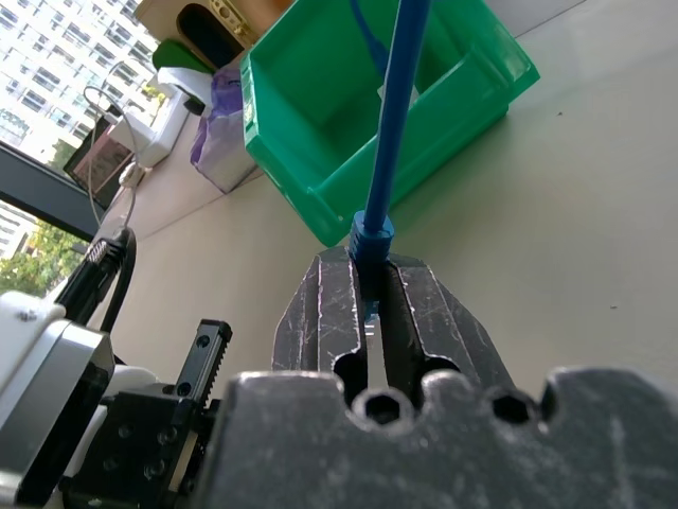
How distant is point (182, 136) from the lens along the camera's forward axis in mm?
632

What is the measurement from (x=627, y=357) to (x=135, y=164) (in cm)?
65.4

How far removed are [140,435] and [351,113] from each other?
236 millimetres

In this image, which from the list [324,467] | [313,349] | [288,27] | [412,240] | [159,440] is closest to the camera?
[324,467]

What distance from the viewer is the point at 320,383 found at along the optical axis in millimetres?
54

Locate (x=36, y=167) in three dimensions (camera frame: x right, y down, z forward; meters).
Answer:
(-0.627, -0.190, 0.891)

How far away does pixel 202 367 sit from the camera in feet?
0.515

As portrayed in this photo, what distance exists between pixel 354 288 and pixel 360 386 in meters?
0.017

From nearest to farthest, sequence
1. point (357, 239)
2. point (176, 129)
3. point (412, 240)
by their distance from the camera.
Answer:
point (357, 239)
point (412, 240)
point (176, 129)

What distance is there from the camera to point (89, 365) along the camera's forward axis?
0.109 m

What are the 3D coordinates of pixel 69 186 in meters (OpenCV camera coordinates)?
(-0.574, -0.154, 0.918)

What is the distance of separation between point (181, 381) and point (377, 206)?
113mm

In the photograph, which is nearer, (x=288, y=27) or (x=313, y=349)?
(x=313, y=349)

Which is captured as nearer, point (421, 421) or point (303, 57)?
point (421, 421)

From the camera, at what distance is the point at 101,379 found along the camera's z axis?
116mm

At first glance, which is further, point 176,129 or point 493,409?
point 176,129

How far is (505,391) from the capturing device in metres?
0.056

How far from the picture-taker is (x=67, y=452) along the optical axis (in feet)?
0.353

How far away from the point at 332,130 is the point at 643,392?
27.5 centimetres

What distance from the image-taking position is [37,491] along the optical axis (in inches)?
4.01

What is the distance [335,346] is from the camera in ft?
0.207

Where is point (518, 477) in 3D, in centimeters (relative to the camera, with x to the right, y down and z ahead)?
(1.9, 2.3, 4.3)

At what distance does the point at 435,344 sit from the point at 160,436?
0.110 meters
